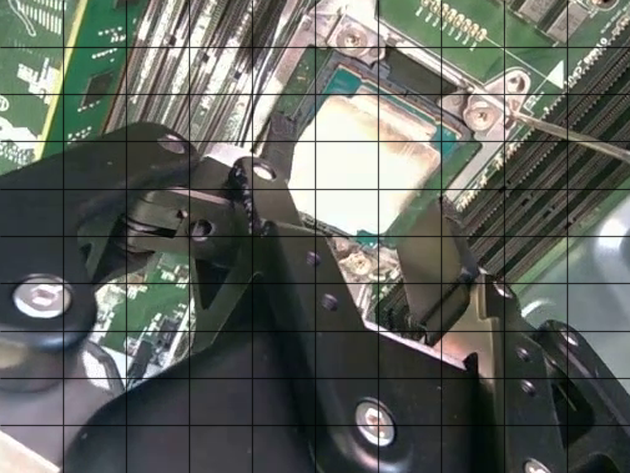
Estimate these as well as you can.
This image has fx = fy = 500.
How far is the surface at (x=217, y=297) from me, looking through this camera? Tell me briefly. The depth is 10.3 cm.
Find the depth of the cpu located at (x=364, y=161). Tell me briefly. The depth is 15.7 cm.
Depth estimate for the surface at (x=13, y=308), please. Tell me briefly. About 5.7 cm from the camera.
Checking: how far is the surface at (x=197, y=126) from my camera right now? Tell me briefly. I'd say 15.9 cm.
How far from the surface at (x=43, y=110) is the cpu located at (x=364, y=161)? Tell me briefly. About 10.6 cm.
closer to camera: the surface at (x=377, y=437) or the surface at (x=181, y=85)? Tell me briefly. The surface at (x=377, y=437) is in front.
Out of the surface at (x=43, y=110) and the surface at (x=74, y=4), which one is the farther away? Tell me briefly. That would be the surface at (x=43, y=110).
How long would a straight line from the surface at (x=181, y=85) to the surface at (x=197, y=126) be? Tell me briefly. 1.4 cm
